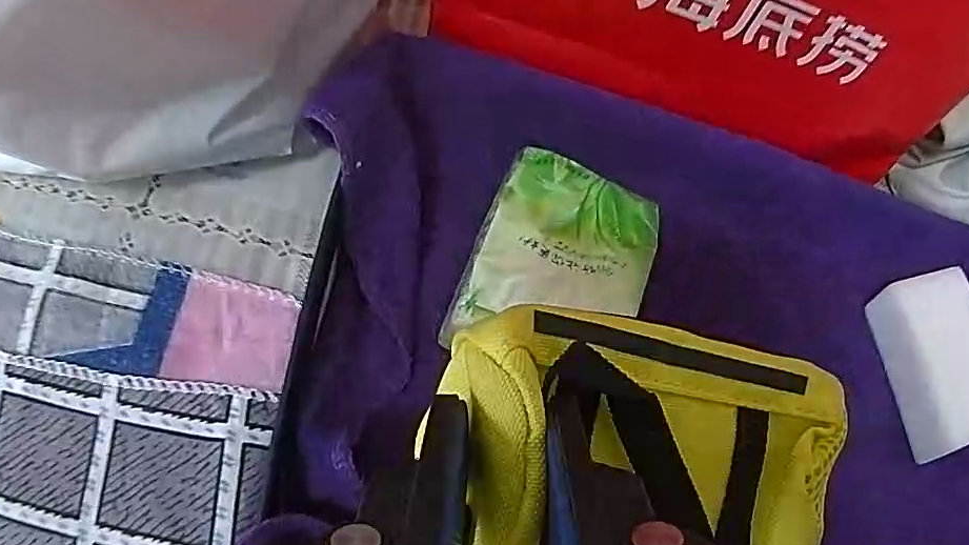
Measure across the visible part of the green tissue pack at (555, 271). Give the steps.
Real size ≈ 5.8 cm
Endpoints: (477, 240), (640, 305)
Size in pixels = √((640 − 477)² + (305 − 240)²) = 175 px
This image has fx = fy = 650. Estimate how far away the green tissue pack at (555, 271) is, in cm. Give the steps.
Depth = focal length × real size / size in pixels = 650 × 5.8 / 175 = 21.5 cm
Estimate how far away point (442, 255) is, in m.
0.221
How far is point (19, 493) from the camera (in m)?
0.146
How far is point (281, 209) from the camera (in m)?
0.219
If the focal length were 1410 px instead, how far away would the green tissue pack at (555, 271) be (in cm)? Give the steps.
Depth = focal length × real size / size in pixels = 1410 × 5.8 / 175 = 46.7 cm
